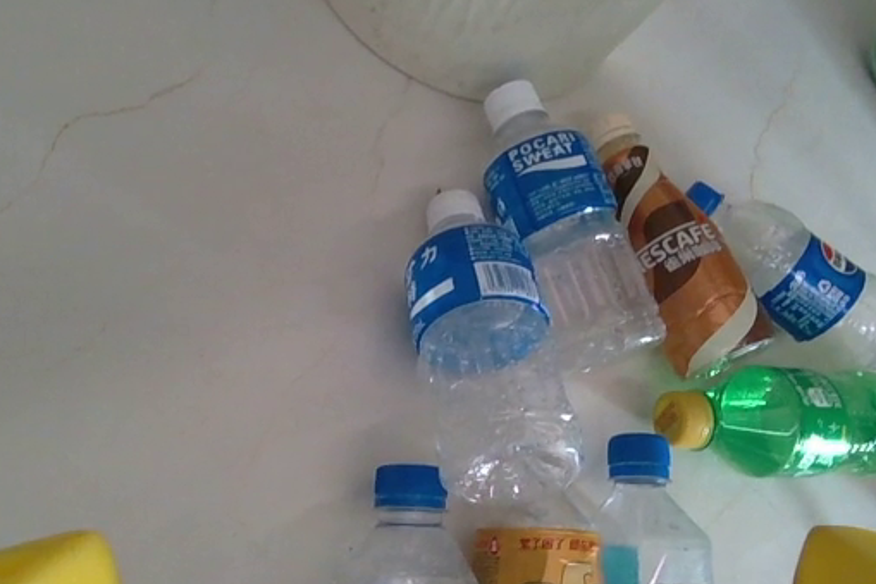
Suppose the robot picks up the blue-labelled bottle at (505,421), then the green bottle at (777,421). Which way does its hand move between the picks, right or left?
Right.
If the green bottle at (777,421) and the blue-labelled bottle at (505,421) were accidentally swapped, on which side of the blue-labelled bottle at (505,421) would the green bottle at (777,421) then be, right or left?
Left.
